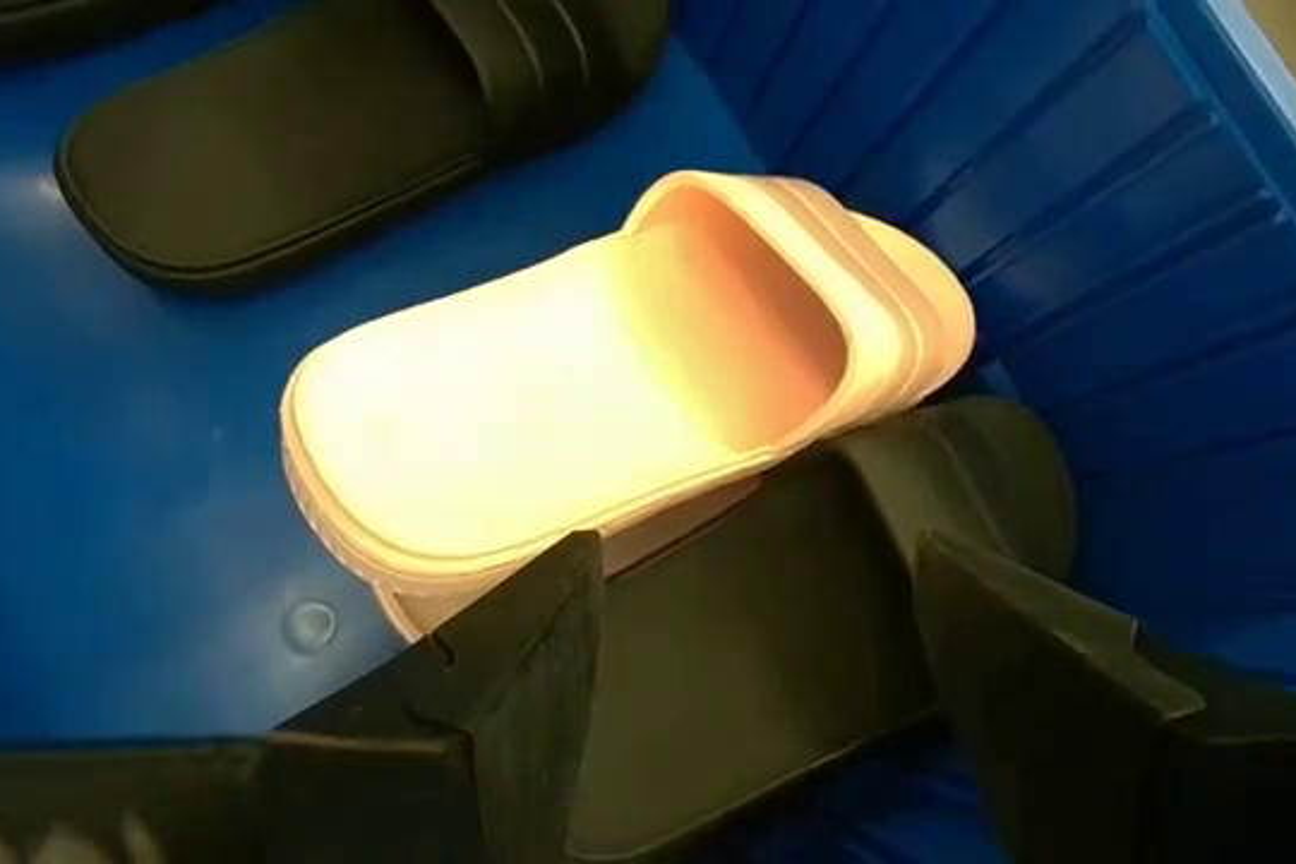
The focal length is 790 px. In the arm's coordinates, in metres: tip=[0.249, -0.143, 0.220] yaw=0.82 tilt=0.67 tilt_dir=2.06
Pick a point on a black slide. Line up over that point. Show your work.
Black slide: at (733, 613)
Going straight down, the gripper lands at: (632, 610)
Offset right in the picture: about 0.032 m
Offset up in the picture: about 0.000 m
Picture right, in the arm's axes = (cos(yaw), sin(yaw)) = (cos(0.82), sin(0.82)) = (0.682, 0.731)
Picture up, in the arm's axes = (-sin(yaw), cos(yaw)) = (-0.731, 0.682)
Move = offset right * picture right + offset up * picture up = 0.032 * (0.682, 0.731) + 0.000 * (-0.731, 0.682) = (0.022, 0.023) m
Goal = tip + move = (0.249, -0.143) + (0.022, 0.023) = (0.271, -0.120) m
Distance to move = sqrt(0.022^2 + 0.023^2) = 0.032 m
Lined up before the move (within 0.02 m)? 0.032 >= 0.02, so no
